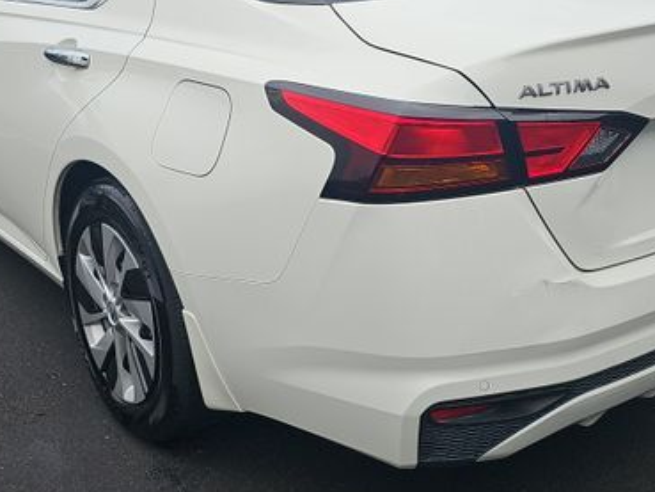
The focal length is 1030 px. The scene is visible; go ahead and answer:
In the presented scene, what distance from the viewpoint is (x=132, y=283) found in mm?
2649

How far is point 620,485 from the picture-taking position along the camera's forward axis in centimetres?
260

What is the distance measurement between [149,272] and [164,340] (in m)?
0.17

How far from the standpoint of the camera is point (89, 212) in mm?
2755

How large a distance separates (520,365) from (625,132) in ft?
1.71

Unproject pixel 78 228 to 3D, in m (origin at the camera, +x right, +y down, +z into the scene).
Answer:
(-0.68, -0.05, 2.85)

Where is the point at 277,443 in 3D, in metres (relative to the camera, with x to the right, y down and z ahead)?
(-0.13, 0.53, 2.82)

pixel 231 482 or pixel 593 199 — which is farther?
pixel 231 482

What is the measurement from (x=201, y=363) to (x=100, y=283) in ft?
1.79

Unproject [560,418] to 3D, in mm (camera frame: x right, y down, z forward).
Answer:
(466, 342, 2067)

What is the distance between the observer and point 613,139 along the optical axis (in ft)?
6.69

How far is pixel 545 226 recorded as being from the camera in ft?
6.49

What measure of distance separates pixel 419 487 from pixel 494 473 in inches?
7.9

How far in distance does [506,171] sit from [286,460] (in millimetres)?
1161

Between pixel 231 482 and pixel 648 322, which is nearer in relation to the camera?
pixel 648 322

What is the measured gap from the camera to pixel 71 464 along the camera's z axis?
109 inches

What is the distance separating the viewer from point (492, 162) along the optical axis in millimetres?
1923

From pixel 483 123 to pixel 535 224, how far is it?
0.74 ft

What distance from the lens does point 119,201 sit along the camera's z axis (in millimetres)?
2574

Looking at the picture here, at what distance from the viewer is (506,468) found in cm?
269

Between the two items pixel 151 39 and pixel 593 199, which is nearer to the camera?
pixel 593 199
